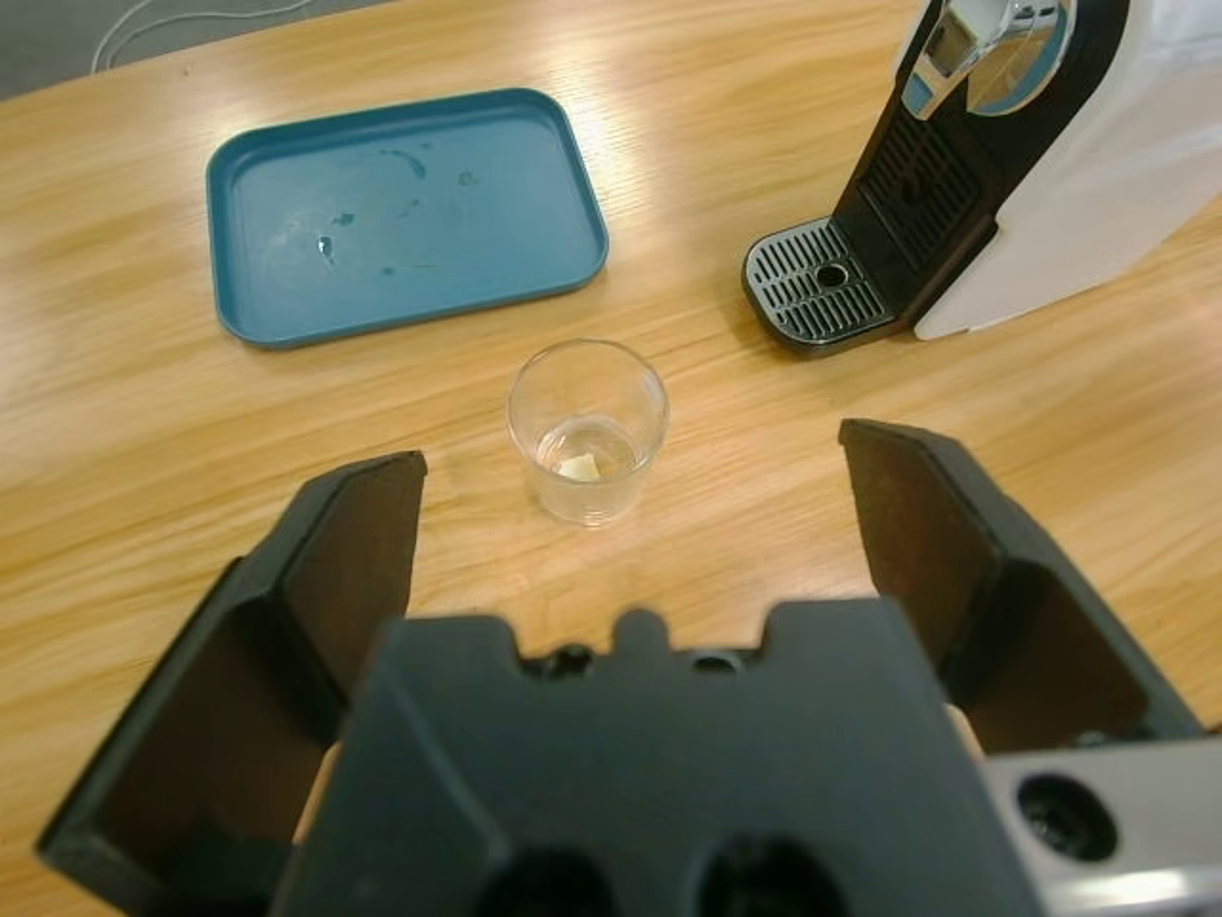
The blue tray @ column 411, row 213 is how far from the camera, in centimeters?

Roughly 37.3 cm from the viewpoint.

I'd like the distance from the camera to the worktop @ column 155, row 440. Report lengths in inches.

About 12.5 in.

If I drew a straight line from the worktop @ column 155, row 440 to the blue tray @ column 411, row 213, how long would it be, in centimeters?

roughly 20.6 cm

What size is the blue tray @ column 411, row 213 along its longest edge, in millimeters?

243 mm or so.

